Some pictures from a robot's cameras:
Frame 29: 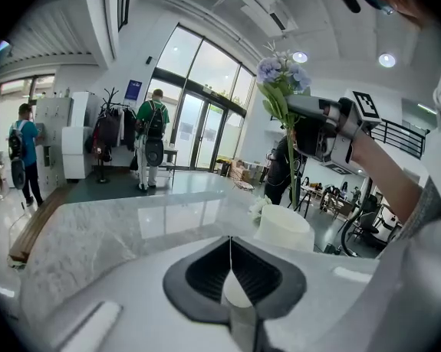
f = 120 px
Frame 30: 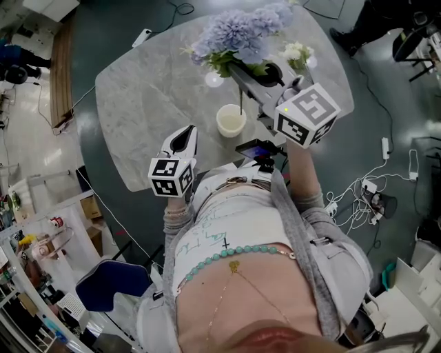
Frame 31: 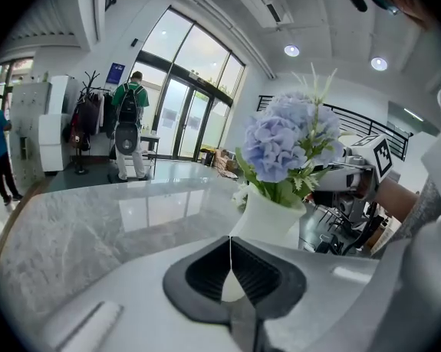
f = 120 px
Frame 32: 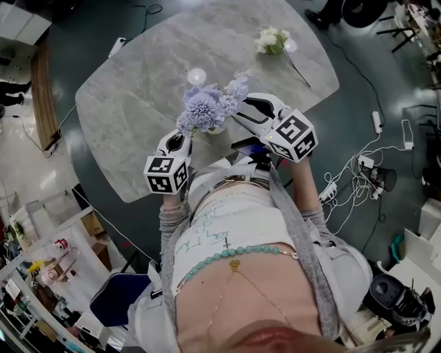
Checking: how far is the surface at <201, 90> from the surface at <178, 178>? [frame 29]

8.7 ft

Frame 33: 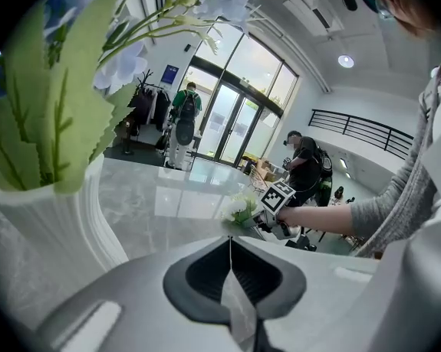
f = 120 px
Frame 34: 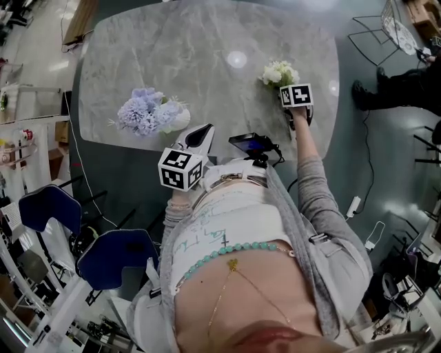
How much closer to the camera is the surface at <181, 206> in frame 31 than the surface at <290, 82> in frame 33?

9.1 ft

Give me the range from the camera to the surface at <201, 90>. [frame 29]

9.8 ft

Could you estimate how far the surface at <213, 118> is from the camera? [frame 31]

12.8 ft

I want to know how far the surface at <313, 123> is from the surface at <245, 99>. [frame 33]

9.8 ft

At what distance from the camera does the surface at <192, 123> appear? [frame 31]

11.5 ft

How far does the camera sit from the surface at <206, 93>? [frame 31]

10.8 ft

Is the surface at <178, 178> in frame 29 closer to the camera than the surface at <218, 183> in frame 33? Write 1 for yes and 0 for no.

0

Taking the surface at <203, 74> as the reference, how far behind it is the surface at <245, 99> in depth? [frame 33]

2.0 ft

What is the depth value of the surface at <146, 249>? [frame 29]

0.9 ft

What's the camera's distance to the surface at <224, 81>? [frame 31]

11.5 ft

